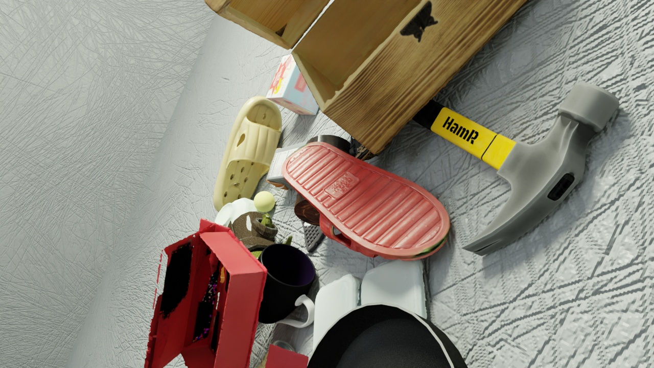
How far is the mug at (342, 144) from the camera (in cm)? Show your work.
Endpoints: (334, 135), (298, 218)
Actual span ≈ 13.1 cm
Span in pixels = √((334 - 298)² + (218 - 135)²) = 90 px
Focal length ≈ 470 px
Distance from the camera = focal length · actual span / span in pixels = 470 · 13.1 / 90 = 68.4 cm
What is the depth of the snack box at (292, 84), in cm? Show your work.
Endpoints: (283, 56), (314, 115)
Actual span ≈ 12.8 cm
Span in pixels = √((314 - 283)² + (115 - 56)²) = 67 px
Distance from the camera = focal length · actual span / span in pixels = 470 · 12.8 / 67 = 89.8 cm
